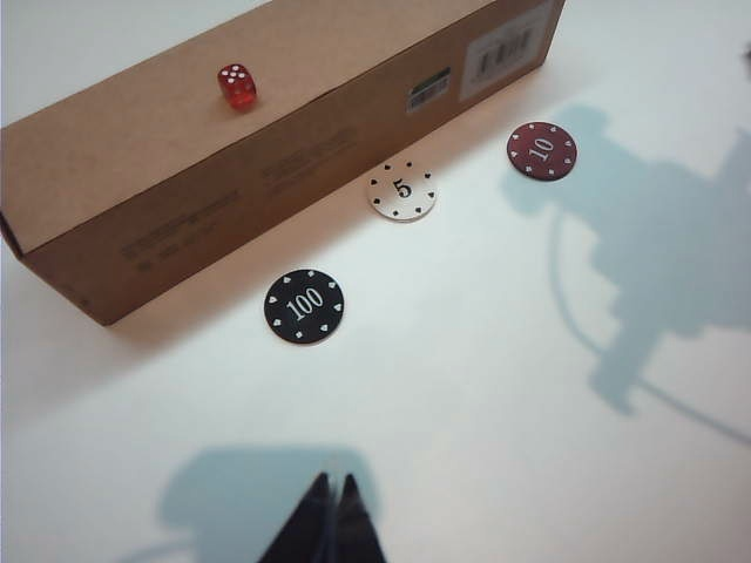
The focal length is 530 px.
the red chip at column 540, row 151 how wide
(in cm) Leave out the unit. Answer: 4
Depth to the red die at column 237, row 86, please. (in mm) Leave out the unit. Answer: 217
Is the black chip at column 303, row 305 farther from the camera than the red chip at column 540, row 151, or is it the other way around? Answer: red chip
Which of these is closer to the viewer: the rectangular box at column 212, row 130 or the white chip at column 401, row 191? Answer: rectangular box
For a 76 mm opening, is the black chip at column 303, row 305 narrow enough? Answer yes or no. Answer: Yes.
